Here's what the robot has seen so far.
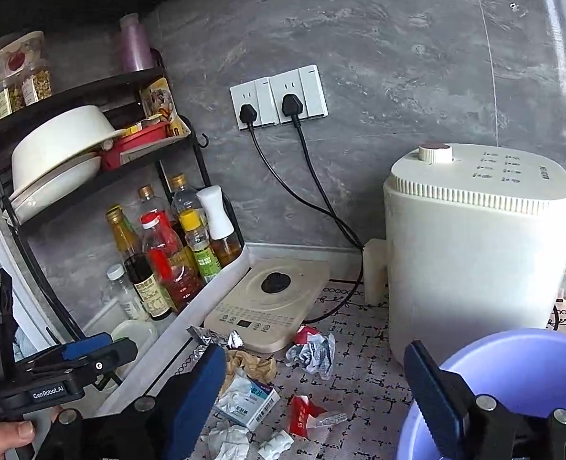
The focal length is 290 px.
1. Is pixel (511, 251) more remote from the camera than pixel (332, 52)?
No
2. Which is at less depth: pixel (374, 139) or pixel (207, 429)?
Pixel (207, 429)
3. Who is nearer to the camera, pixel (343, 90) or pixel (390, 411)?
Pixel (390, 411)
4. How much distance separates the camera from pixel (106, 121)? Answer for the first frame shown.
15.0 in
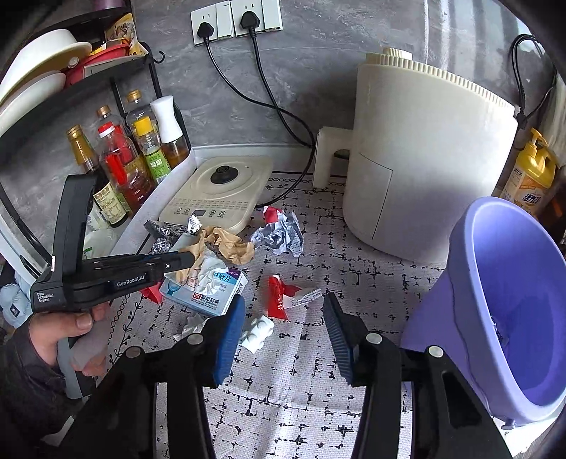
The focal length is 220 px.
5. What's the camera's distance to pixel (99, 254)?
12.2 in
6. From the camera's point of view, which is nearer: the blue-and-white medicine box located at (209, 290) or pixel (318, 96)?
The blue-and-white medicine box located at (209, 290)
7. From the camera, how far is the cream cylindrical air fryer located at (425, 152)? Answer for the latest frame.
6.4 in
